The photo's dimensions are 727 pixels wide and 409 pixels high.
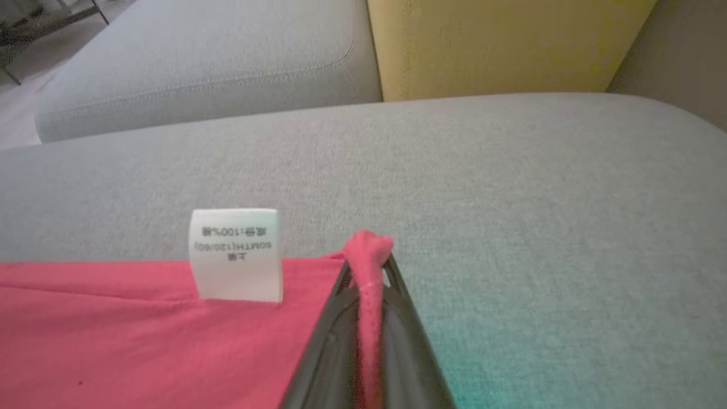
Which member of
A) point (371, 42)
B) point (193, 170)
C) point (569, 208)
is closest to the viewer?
point (569, 208)

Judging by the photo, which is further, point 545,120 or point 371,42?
point 371,42

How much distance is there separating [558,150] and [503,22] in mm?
192

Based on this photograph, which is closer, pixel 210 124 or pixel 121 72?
pixel 210 124

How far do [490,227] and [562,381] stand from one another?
0.260 ft

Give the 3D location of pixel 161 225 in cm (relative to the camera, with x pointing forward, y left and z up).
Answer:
(17.8, 12.7, -1.3)

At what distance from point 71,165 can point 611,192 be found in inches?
16.30

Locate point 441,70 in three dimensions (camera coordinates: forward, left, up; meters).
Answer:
(0.357, -0.095, 0.162)

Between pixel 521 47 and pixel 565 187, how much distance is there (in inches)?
9.34

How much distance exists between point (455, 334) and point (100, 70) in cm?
59.8

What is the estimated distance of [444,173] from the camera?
19.2 centimetres

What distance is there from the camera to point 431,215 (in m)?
0.17

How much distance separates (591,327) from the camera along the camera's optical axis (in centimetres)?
12.1

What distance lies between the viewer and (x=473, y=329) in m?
0.12

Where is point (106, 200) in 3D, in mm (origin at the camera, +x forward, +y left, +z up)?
(201, 183, 3)

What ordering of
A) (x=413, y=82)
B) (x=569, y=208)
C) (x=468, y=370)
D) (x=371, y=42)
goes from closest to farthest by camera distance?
(x=468, y=370) → (x=569, y=208) → (x=413, y=82) → (x=371, y=42)

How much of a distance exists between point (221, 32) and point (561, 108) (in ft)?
1.54

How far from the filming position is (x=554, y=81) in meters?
0.37

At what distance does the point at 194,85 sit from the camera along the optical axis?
0.41 m

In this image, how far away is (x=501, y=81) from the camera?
367 millimetres

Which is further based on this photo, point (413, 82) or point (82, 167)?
point (413, 82)

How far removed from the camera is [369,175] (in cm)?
19.5

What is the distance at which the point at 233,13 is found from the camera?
48.3 centimetres
